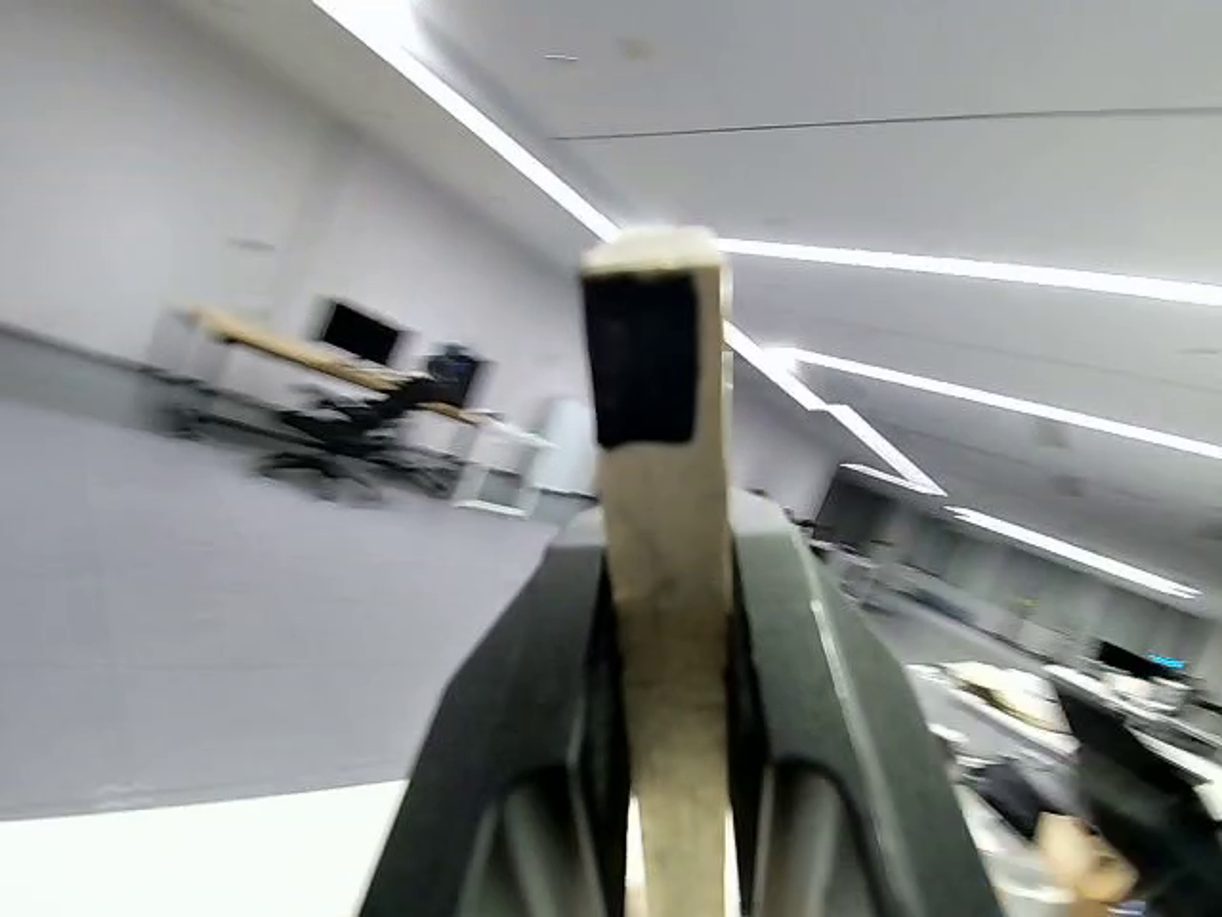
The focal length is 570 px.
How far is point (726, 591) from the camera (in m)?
0.066
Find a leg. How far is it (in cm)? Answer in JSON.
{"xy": [659, 633], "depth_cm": 6.8}
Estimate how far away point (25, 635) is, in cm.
133.4
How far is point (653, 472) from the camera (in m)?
0.062
